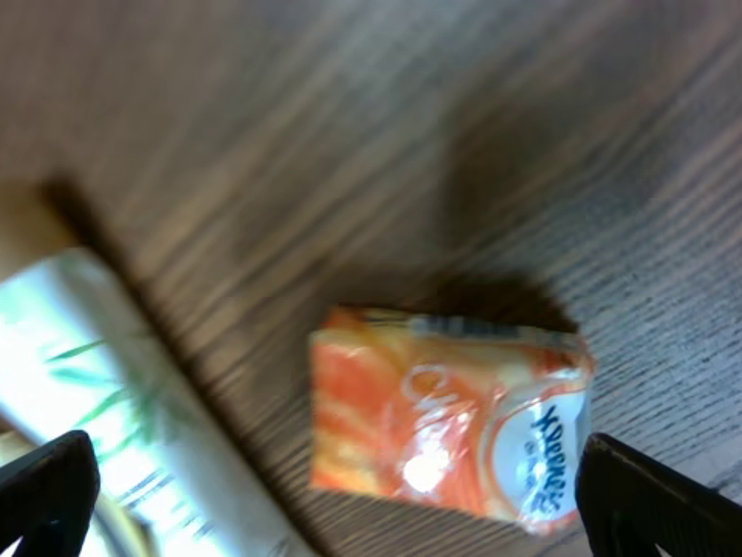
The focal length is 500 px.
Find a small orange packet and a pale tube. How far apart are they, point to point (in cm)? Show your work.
Small orange packet: pixel (447, 418), depth ≈ 13.1 cm
Pale tube: pixel (107, 387), depth ≈ 14.6 cm
Offset across the image ≈ 9.6 cm
Depth offset = 14.6 - 13.1 = 1.5 cm
Straight-line distance = √(offset across the image² + depth offset²) = √(9.6² + 1.5²) = 9.7 cm
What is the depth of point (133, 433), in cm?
14.8
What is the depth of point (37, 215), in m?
0.152
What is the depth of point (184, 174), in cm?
16.0
